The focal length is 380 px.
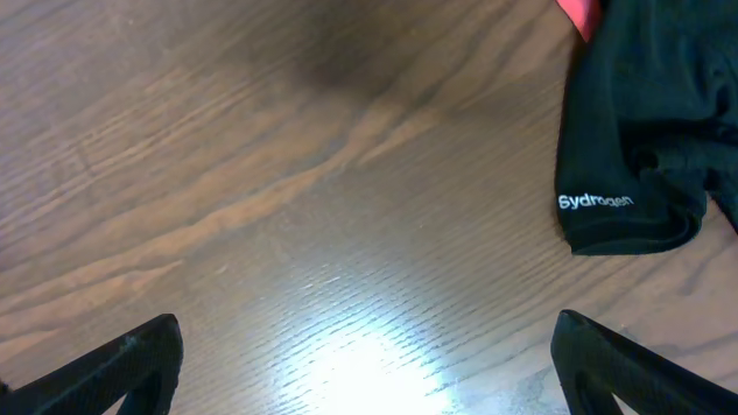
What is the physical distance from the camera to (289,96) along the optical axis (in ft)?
0.838

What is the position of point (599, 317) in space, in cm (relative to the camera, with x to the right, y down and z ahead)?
(15.5, 7.4, 25.4)

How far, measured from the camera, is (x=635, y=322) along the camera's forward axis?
0.253m

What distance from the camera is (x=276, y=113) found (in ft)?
0.840

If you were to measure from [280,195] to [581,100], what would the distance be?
20.7 cm

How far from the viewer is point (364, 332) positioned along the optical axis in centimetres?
25.9

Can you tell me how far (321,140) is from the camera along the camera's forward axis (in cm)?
25.6

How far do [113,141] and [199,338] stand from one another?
150 millimetres

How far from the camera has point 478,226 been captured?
255 mm

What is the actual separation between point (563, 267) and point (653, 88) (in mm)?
126

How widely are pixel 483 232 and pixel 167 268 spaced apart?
0.219 m

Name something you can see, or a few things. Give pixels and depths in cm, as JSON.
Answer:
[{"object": "black garment", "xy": [647, 114], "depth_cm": 24.0}]

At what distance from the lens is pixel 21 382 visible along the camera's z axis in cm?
26.6

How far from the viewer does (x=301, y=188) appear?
25.7cm

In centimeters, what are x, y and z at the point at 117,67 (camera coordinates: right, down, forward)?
(-17.5, -9.8, 25.8)
